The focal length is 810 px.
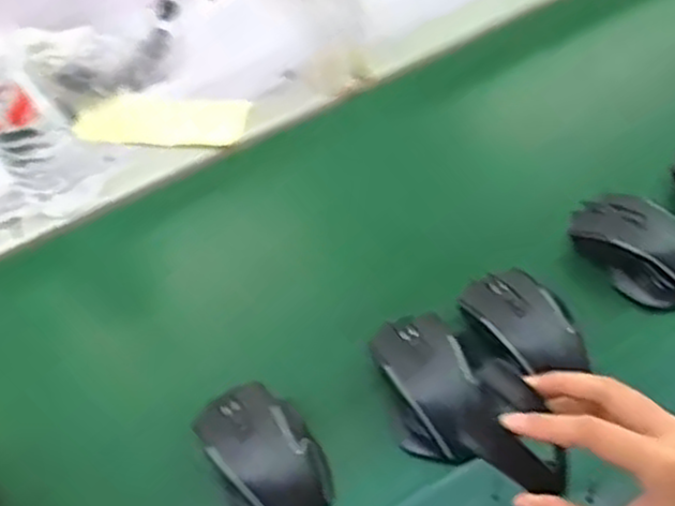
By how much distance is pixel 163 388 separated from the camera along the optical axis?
87.2 centimetres

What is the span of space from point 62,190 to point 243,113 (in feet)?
0.61

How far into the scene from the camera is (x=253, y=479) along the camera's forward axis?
1.741 feet

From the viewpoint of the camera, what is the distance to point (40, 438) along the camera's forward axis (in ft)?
2.65

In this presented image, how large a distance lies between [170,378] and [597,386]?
1.846 ft

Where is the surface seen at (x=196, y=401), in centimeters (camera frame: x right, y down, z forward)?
(-15.1, 16.0, 88.3)

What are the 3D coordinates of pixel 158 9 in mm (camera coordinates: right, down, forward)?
(-207, -283, 976)

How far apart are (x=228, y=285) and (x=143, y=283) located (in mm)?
89

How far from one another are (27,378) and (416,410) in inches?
17.18

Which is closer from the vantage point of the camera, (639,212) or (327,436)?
(639,212)

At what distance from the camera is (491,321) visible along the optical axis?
57.4 centimetres

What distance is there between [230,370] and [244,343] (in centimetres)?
3.3

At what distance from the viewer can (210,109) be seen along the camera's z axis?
84.6cm

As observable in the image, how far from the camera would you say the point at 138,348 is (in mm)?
862

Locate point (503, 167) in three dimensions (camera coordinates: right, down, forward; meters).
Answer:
(0.183, -0.094, 0.891)

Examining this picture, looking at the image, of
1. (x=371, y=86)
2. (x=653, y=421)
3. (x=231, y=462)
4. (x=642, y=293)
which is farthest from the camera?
(x=371, y=86)

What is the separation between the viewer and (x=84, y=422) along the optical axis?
833 mm

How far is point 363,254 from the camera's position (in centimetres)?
90.2

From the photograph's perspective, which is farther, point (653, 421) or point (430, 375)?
point (430, 375)

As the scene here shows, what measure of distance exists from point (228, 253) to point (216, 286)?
3.9 centimetres

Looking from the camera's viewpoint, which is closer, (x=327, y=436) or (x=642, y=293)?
(x=642, y=293)

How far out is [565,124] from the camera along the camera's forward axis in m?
0.88

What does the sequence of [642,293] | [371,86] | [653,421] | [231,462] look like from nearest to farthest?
[653,421] < [231,462] < [642,293] < [371,86]
